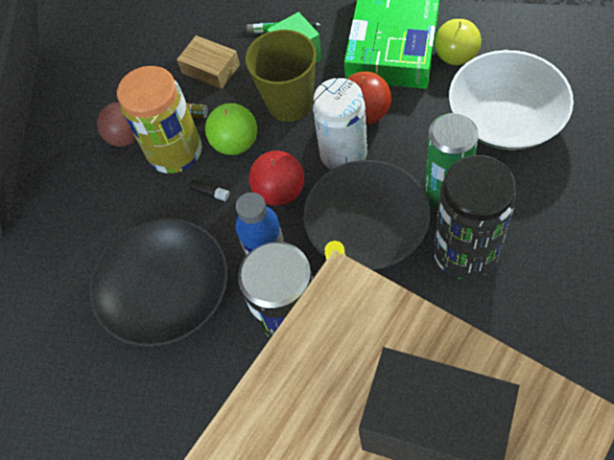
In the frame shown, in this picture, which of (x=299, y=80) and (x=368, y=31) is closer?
(x=299, y=80)

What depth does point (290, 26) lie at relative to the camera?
97.8 centimetres

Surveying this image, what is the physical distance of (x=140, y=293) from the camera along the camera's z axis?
0.863m

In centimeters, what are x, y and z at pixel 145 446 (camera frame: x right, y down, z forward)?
(-17.2, 23.0, 78.1)

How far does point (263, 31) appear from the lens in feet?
3.400

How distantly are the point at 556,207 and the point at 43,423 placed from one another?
637mm

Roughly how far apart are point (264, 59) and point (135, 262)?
0.999ft

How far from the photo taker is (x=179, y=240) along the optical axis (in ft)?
2.888

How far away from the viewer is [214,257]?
0.858 m

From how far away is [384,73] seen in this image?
95.7cm

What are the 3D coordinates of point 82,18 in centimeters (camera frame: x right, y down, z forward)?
(-33.3, -31.4, 109.2)

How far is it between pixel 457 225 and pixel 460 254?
58 mm

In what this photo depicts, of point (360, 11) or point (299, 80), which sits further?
point (360, 11)

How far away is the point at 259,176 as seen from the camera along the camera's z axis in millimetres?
861

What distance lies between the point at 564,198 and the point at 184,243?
463 mm

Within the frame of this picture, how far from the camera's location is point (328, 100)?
0.826 m

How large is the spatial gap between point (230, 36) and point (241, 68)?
6.2 cm

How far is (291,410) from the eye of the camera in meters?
0.485

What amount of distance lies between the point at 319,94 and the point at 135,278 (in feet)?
1.010

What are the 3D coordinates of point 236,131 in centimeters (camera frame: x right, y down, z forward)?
(-8.7, -12.1, 90.1)
